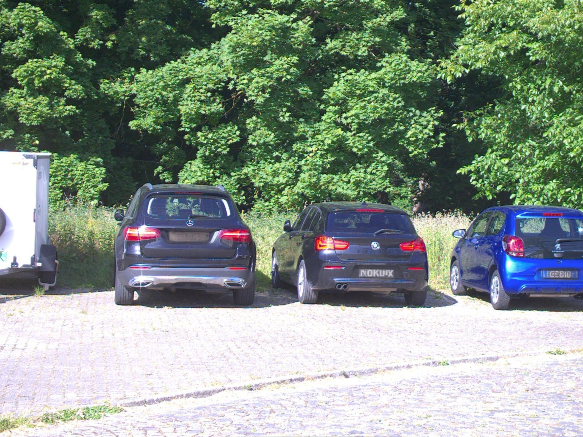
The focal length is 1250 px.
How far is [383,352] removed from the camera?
496 inches

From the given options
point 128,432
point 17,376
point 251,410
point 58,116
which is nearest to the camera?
point 128,432

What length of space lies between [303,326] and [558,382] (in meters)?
4.57

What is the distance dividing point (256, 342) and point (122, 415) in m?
4.30

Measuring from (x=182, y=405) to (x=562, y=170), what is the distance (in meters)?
22.1

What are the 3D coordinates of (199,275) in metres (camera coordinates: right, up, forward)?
(-1.18, -0.74, 16.08)

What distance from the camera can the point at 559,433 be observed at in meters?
8.31

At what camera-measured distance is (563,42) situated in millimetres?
27883

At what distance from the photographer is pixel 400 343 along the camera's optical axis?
13.4 m

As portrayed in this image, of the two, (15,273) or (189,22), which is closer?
(15,273)

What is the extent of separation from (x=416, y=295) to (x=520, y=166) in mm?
13696

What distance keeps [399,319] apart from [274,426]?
739 centimetres

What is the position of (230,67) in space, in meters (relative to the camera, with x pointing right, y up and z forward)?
(-1.47, 3.62, 30.20)

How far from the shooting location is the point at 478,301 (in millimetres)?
18692

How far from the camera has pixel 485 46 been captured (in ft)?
110

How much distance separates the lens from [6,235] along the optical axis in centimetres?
1737

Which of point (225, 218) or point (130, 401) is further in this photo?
point (225, 218)

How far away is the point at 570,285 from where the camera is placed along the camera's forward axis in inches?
671

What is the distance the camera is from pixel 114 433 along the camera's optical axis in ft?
27.1

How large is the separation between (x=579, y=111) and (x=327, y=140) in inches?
233

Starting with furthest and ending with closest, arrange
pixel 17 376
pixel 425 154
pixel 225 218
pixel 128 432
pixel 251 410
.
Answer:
pixel 425 154 → pixel 225 218 → pixel 17 376 → pixel 251 410 → pixel 128 432

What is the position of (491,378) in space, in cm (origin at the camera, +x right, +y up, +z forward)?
(176, -140, 1096)

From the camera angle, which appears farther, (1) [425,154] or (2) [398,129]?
(1) [425,154]
